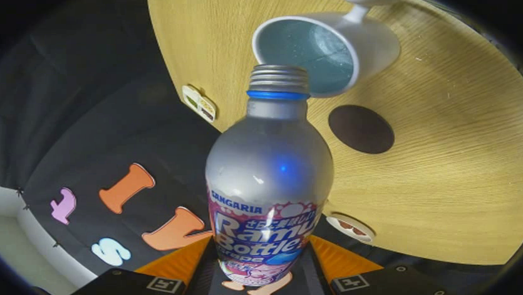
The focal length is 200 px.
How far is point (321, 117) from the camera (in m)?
0.245
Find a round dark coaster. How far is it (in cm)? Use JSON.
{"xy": [361, 128], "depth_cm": 20.9}
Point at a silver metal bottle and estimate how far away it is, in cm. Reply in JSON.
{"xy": [269, 184], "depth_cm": 7.7}
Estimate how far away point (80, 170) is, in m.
0.559
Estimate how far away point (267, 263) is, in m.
0.107
